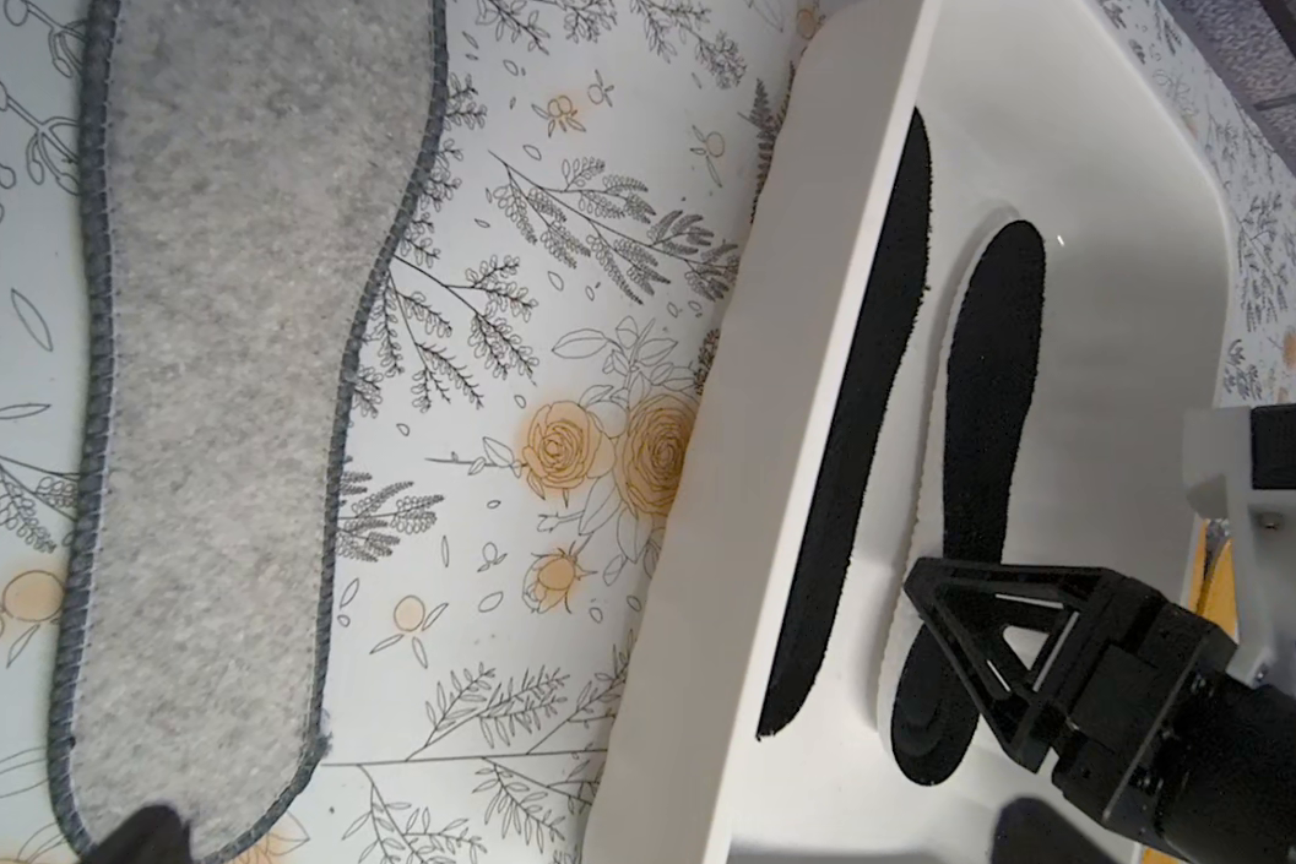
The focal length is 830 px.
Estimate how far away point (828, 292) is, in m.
0.230
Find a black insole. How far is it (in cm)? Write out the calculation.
Position in the image: (899, 265)
Endpoints: (779, 729), (929, 157)
Apparent size = √((929 - 779)² + (729 - 157)²) = 591 px
Real size ≈ 21.5 cm
Depth = focal length · real size / apparent size = 830 · 21.5 / 591 = 30.2 cm
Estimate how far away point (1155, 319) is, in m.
0.380
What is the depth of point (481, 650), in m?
0.246
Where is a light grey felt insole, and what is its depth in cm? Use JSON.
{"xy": [269, 117], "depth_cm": 20.8}
